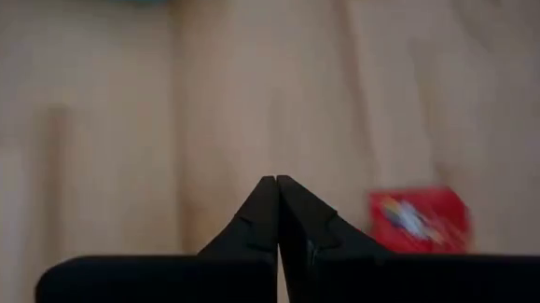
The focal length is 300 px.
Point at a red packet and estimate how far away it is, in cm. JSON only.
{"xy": [419, 214], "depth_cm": 20.2}
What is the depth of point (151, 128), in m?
0.201
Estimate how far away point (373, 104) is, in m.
0.224
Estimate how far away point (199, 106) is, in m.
0.208
